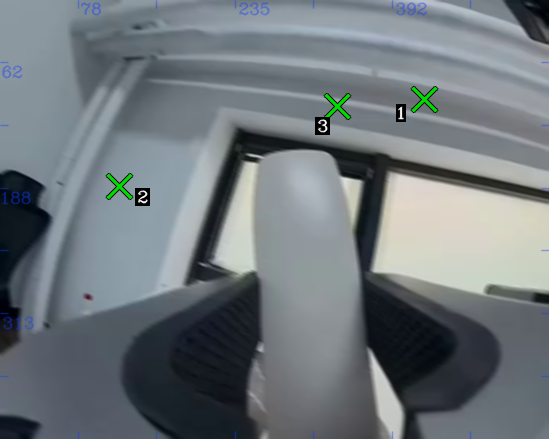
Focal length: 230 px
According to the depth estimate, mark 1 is 929 mm from the camera.
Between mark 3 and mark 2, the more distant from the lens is mark 2.
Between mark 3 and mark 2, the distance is 1337 mm.
